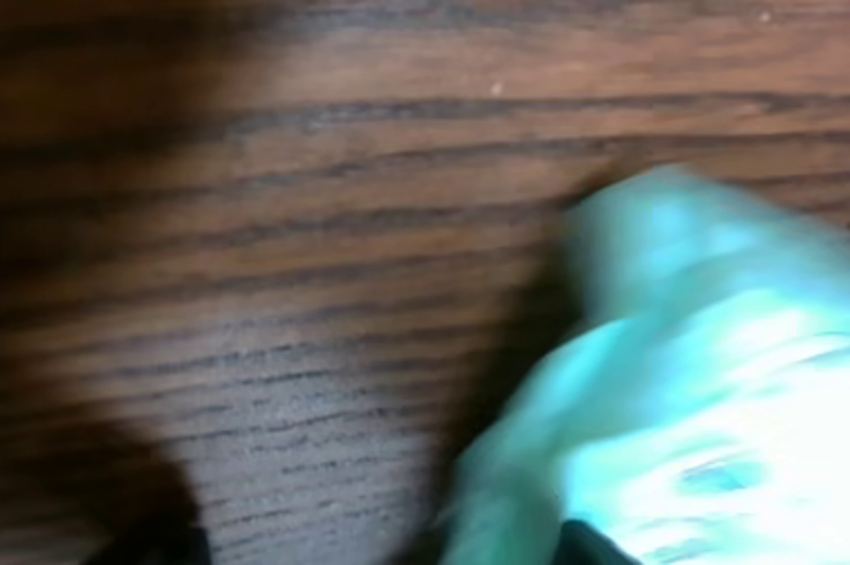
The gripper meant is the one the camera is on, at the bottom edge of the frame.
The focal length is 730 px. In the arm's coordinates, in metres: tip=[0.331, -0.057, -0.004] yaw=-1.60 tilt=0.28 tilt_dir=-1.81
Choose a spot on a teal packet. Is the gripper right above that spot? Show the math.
Teal packet: pixel (797, 415)
Spot straight below the gripper: (345, 505)
Gap right in the image ≈ 0.063 m
Gap up in the image ≈ 0.012 m
Image right, in the arm's axes = (cos(yaw), sin(yaw)) = (cos(-1.60), sin(-1.60)) = (-0.029, -1.000)
Image up, in the arm's axes = (-sin(yaw), cos(yaw)) = (1.000, -0.029)
Move = gap right * image right + gap up * image up = 0.063 * (-0.029, -1.000) + 0.012 * (1.000, -0.029) = (0.010, -0.063) m
Goal = tip + move = (0.331, -0.057) + (0.010, -0.063) = (0.341, -0.120) m
Length of the move = sqrt(0.010^2 + (-0.063)^2) = 0.064 m
Lined up (within 0.02 m)? 0.064 >= 0.02, so no
